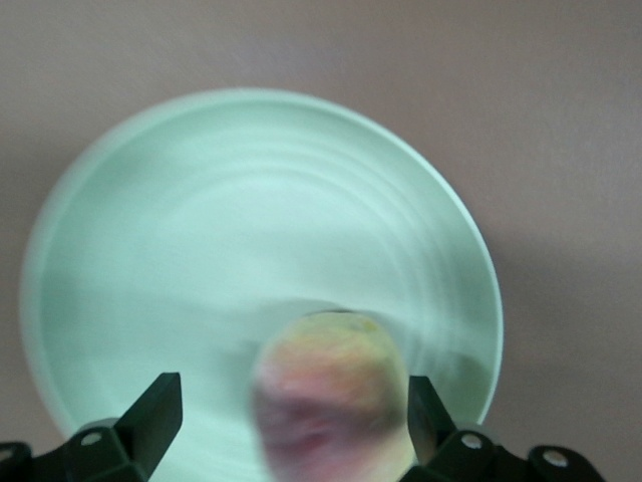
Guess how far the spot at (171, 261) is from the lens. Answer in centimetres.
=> I'd estimate 19.7 cm.
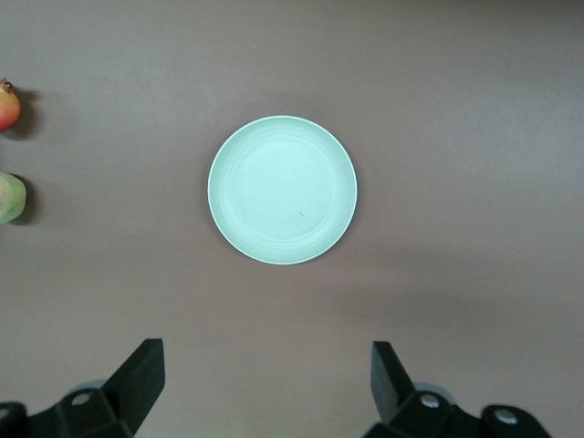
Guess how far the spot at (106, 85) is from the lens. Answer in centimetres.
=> I'd estimate 53.4 cm.
